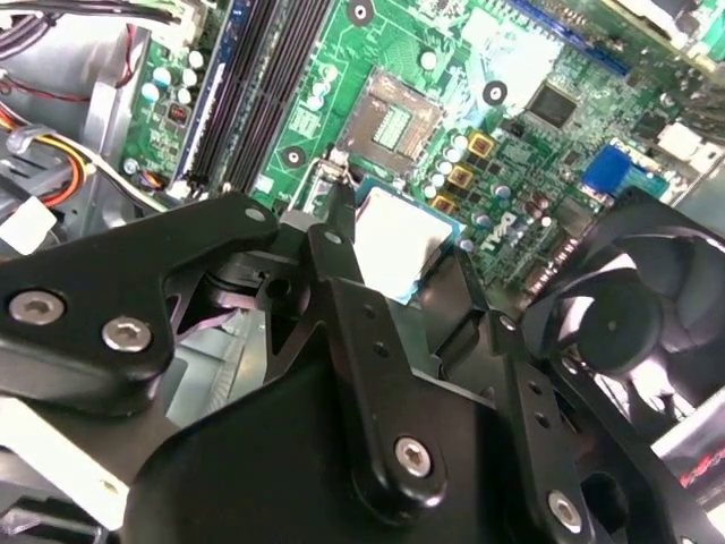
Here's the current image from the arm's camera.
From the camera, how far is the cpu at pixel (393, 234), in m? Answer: 0.151 m
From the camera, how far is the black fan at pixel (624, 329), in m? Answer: 0.166 m
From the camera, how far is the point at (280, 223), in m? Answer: 0.118 m
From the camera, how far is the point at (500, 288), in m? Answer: 0.277 m
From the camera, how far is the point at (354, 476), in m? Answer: 0.065 m
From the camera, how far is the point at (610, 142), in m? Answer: 0.232 m
